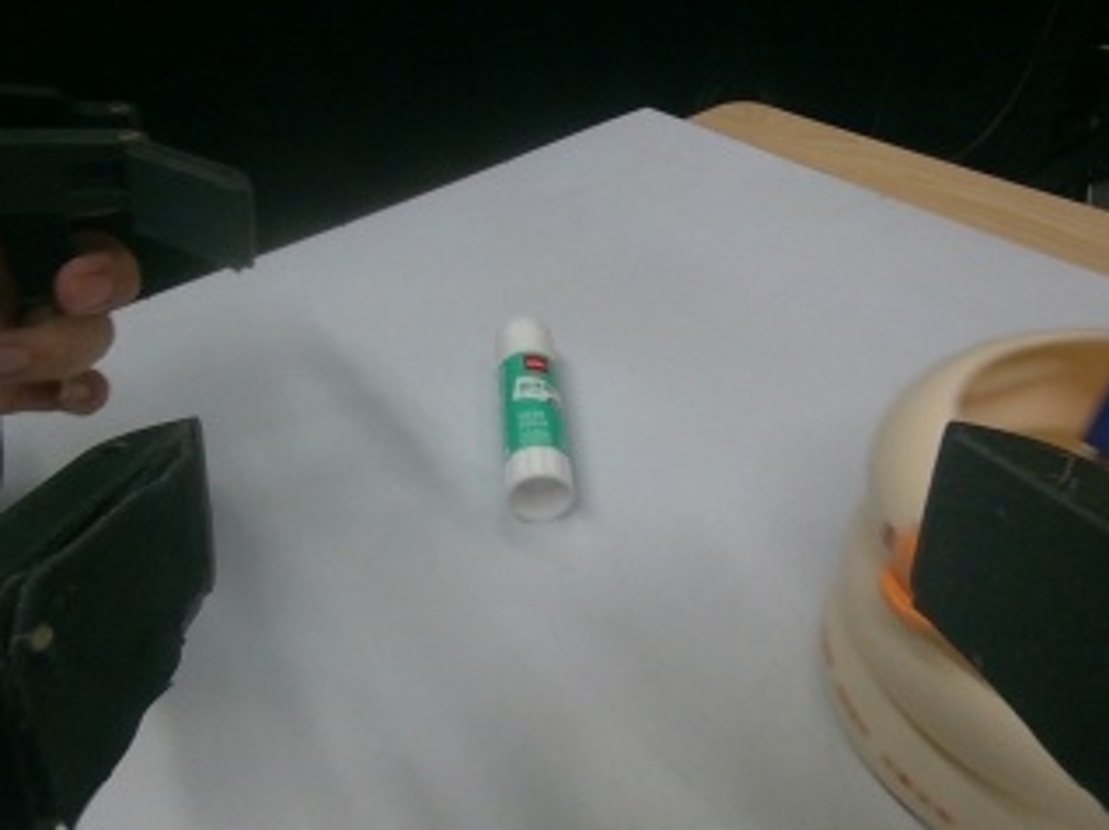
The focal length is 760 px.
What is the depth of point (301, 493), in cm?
30.5
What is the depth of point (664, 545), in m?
0.265
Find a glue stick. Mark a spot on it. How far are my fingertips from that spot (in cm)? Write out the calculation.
Where the fingertips would meet: at (543, 455), depth ~ 11.2 cm
Glue stick: at (538, 451), depth ~ 27.3 cm
Forward = object depth - fingertip depth = 27.3 - 11.2 = 16.1 cm
Right of the fingertips ~ 1.1 cm
Down from the fingertips ~ 0.8 cm
Distance = sqrt(forward**2 + right**2 + down**2) = sqrt(16.1**2 + 1.1**2 + 0.8**2) = 16.2 cm
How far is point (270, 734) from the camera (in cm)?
23.0
